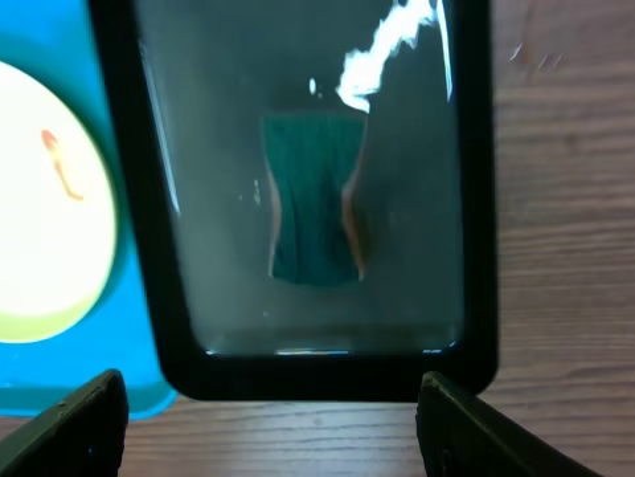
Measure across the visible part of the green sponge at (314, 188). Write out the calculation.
Actual size ≈ 9.6 cm
Edge pixels: (314, 113), (314, 284)
Size in pixels = 284 - 113 = 171 px
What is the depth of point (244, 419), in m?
0.301
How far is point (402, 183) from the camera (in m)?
0.239
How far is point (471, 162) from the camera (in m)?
0.218
